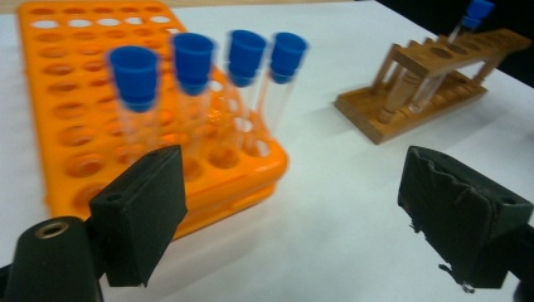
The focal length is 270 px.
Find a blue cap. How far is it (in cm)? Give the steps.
Pixel: (134, 61)
Endpoints: (132, 47), (132, 110)
Apparent size = 110 - 47 = 63 px
Real size ≈ 2.2 cm
Distance = focal length * real size / apparent size = 270 * 2.2 / 63 = 9.4 cm
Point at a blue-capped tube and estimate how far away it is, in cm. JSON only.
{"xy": [290, 47], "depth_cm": 12.1}
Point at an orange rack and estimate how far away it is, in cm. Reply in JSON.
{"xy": [71, 30], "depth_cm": 22.0}
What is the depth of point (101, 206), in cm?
6.2
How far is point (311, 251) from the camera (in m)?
0.18
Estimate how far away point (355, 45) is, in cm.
42.9
